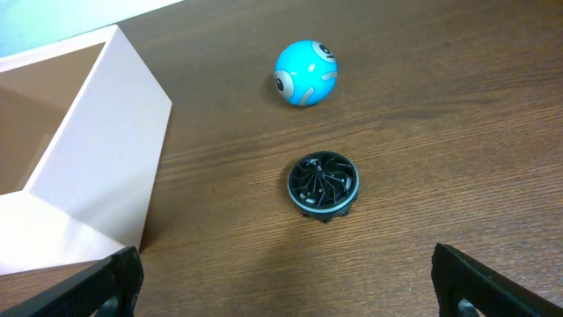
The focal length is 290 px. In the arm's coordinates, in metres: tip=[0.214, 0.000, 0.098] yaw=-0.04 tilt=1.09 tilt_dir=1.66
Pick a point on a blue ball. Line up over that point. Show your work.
Blue ball: pixel (305, 70)
Going straight down, the gripper lands at: (319, 315)
Offset right in the picture ≈ 0.008 m, after correcting for the viewing angle (in raw pixels, the point is left of the landing spot)
Offset up in the picture ≈ 0.182 m
Picture right, in the arm's axes = (cos(yaw), sin(yaw)) = (cos(-0.04), sin(-0.04)) = (0.999, -0.040)
Picture up, in the arm's axes = (-sin(yaw), cos(yaw)) = (0.040, 0.999)
Move = offset right * picture right + offset up * picture up = 0.008 * (0.999, -0.040) + 0.182 * (0.040, 0.999) = (0.015, 0.181) m
Target = tip + move = (0.214, 0.000) + (0.015, 0.181) = (0.229, 0.181) m
Distance to move = sqrt(0.015^2 + 0.181^2) = 0.182 m
Lined up to begin with (within 0.02 m)? 0.182 >= 0.02, so no
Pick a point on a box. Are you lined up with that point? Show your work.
Box: pixel (84, 101)
Going straight down, the gripper lands at: (319, 315)
Offset right in the picture ≈ -0.160 m
Offset up in the picture ≈ 0.135 m
Picture right, in the arm's axes = (cos(yaw), sin(yaw)) = (cos(-0.04), sin(-0.04)) = (0.999, -0.040)
Picture up, in the arm's axes = (-sin(yaw), cos(yaw)) = (0.040, 0.999)
Move = offset right * picture right + offset up * picture up = -0.160 * (0.999, -0.040) + 0.135 * (0.040, 0.999) = (-0.154, 0.141) m
Target = tip + move = (0.214, 0.000) + (-0.154, 0.141) = (0.060, 0.141) m
Distance to move = sqrt((-0.154)^2 + 0.141^2) = 0.209 m
Lined up (within 0.02 m)? 0.209 >= 0.02, so no
